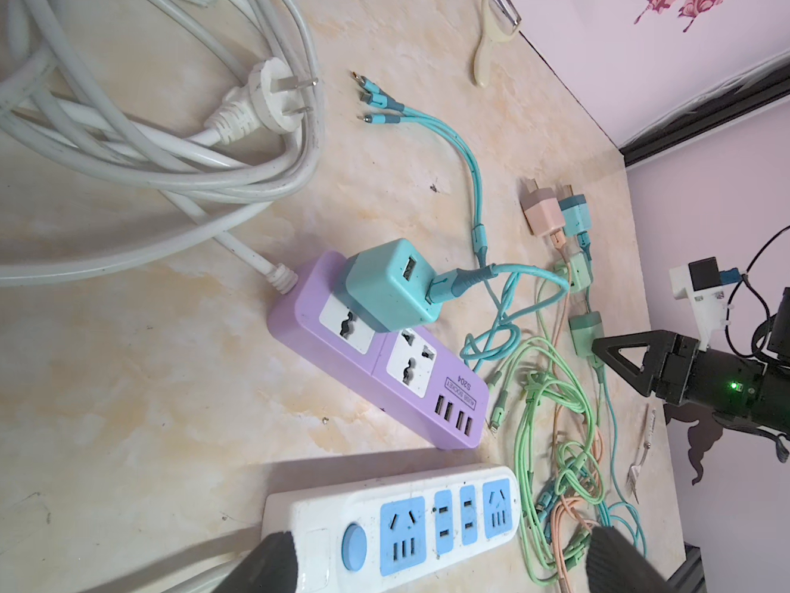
1. If the robot pushed the plug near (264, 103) sideways toward the purple power strip, would it push to the left or right, as seen by the camera?
right
2. Would the right arm have the shorter reach to the plug, if arms stood at the photo's left and right edges?
no
